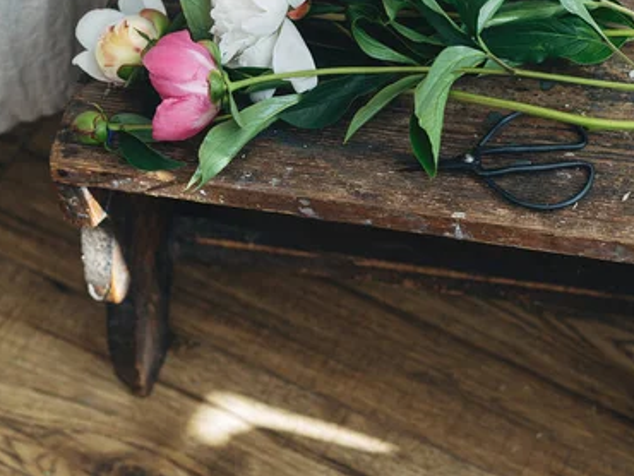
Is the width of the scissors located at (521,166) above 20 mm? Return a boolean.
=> True
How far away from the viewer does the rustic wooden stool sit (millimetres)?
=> 1066 mm.
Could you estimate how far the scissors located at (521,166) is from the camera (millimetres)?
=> 1078 mm.
